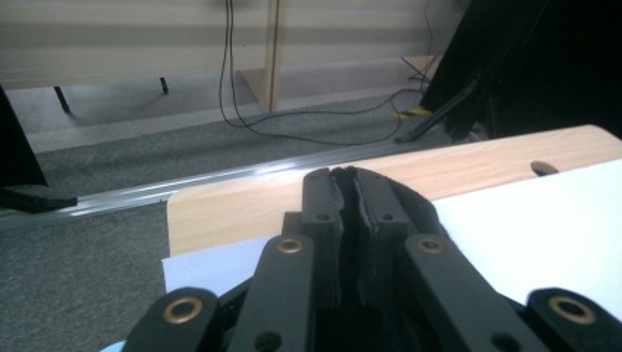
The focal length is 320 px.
Which of pixel (282, 279) and pixel (393, 116) is at the greater distance from the camera? -> Pixel (393, 116)
I'd like the distance from the camera to pixel (302, 159). -> 1.37 meters
ok so pixel (19, 87) and pixel (434, 22), which one is further away from the camera in this shot -> Pixel (434, 22)
quick q: pixel (167, 148) under 0.7 meters from the cam? Answer yes or no. -> No
How far away from the viewer does pixel (216, 163) sit? -> 1.28 meters
Please estimate how far pixel (282, 279) lies from pixel (302, 159). -> 1.31 meters
Measure the straight-line distance from pixel (434, 22) to pixel (19, 87). -> 1.74 meters
